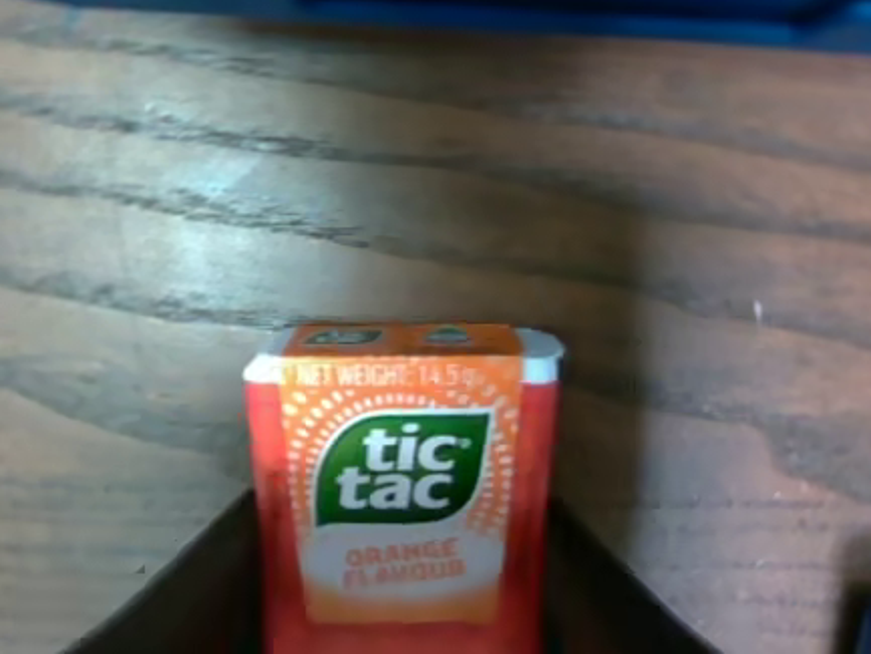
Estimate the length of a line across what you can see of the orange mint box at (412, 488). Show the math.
True size ≈ 3.4 cm
Endpoints: (258, 488), (546, 488)
Size in pixels = 546 - 258 = 288 px
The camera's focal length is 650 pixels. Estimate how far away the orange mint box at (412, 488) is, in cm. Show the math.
Depth = focal length × true size / size in pixels = 650 × 3.4 / 288 = 7.7 cm
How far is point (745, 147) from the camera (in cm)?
8.8
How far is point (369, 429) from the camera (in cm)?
7.4
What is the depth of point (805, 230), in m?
0.090
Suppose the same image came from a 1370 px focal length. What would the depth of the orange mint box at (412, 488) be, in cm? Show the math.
Depth = focal length × true size / size in pixels = 1370 × 3.4 / 288 = 16.2 cm
